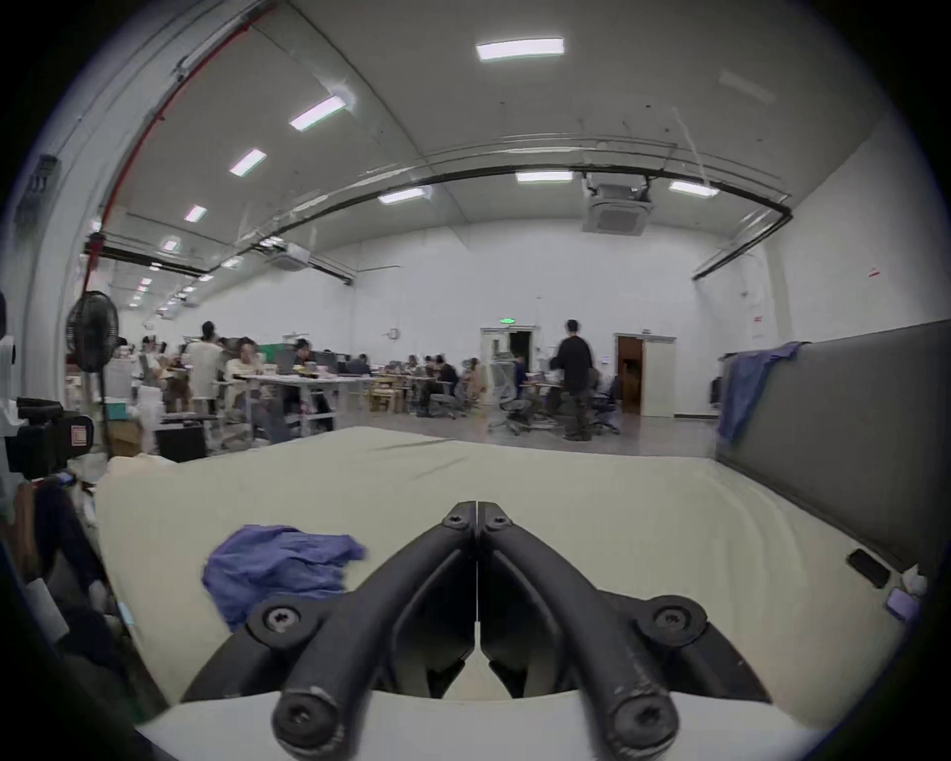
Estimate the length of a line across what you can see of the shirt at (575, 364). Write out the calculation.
Actual size ≈ 68.2 cm
Opposite edges: (561, 342), (588, 385)
Size in the image = √((588 − 561)² + (385 − 342)²) = 51 px
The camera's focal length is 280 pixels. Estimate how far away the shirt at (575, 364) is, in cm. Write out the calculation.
Distance from the camera = focal length × actual size / size in the image = 280 × 68.2 / 51 = 374.4 cm
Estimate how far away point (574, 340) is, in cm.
362.6
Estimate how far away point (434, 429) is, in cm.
411.6
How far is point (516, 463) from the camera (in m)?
1.109
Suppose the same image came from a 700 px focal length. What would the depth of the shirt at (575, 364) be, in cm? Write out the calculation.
Distance from the camera = focal length × actual size / size in the image = 700 × 68.2 / 51 = 936.1 cm
